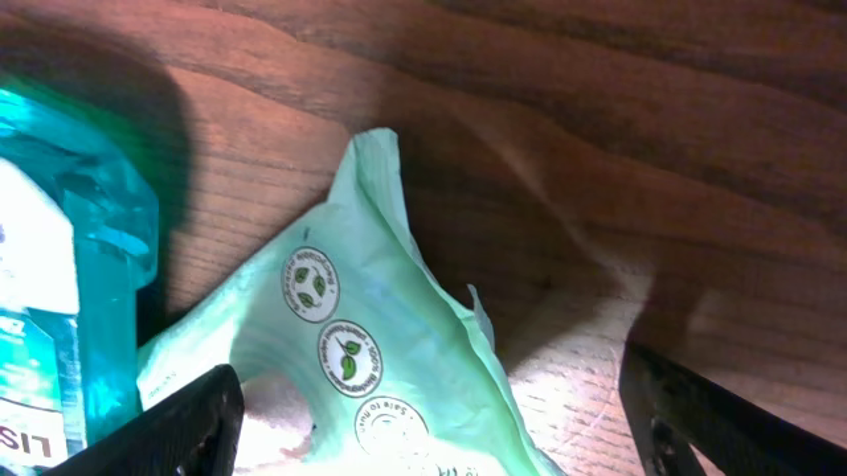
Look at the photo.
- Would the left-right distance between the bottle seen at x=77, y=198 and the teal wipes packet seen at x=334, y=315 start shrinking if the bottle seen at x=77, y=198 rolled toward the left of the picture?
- no
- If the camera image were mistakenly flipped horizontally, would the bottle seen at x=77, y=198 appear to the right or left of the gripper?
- right
